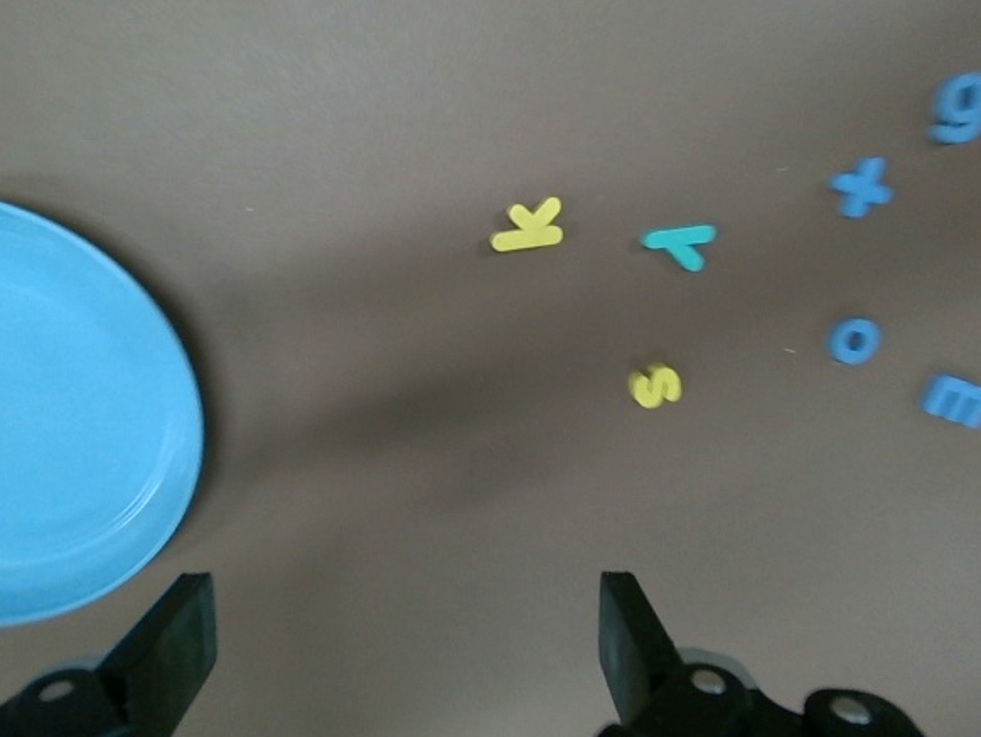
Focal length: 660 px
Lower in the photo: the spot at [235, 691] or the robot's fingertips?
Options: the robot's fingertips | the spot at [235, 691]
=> the spot at [235, 691]
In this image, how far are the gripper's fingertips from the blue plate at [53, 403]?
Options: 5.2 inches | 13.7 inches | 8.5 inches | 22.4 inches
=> 8.5 inches
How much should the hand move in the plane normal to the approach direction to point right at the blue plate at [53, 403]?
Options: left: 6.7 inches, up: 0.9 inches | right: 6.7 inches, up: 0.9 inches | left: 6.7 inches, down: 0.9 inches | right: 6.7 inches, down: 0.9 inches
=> left: 6.7 inches, up: 0.9 inches
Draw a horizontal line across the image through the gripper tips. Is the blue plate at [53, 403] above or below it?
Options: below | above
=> above
